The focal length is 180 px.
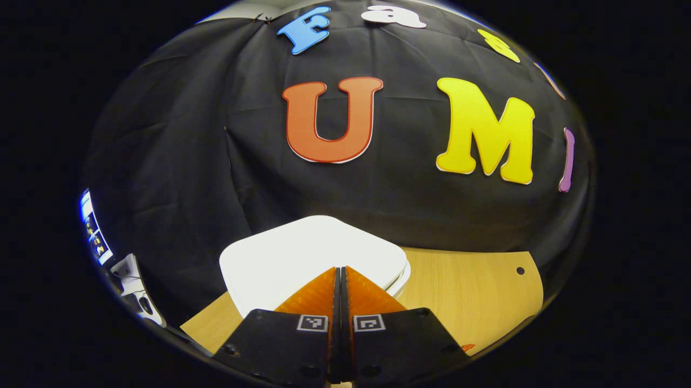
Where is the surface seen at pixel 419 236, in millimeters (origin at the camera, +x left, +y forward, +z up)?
(-239, 497, -137)

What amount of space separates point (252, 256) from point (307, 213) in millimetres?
388

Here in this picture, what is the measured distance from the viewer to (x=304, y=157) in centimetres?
48.3

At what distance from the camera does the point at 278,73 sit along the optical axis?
0.42m

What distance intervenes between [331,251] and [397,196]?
29.4 centimetres

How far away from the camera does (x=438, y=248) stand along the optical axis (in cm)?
51.6

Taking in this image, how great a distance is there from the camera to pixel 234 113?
492 mm

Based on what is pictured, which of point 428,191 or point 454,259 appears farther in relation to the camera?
point 454,259

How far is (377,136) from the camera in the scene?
402 mm

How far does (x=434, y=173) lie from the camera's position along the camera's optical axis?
0.38 metres

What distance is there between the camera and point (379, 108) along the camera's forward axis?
0.37m

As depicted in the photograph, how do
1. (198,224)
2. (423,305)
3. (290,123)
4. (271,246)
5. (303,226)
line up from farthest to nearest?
1. (198,224)
2. (290,123)
3. (423,305)
4. (303,226)
5. (271,246)

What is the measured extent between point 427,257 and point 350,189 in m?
0.37

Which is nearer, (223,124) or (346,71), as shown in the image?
(346,71)

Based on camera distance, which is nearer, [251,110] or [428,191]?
[428,191]

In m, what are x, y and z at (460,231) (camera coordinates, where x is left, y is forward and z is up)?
(-0.355, 0.432, -0.118)

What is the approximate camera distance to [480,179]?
0.34 m

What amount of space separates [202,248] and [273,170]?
1.707 feet

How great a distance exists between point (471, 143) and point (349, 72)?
15.17 inches

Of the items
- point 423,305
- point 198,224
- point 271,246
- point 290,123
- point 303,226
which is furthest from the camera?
point 198,224

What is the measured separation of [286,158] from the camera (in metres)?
0.51

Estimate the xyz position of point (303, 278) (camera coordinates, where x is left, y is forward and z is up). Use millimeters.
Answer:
(44, 165, -100)

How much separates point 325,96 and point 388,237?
531 mm
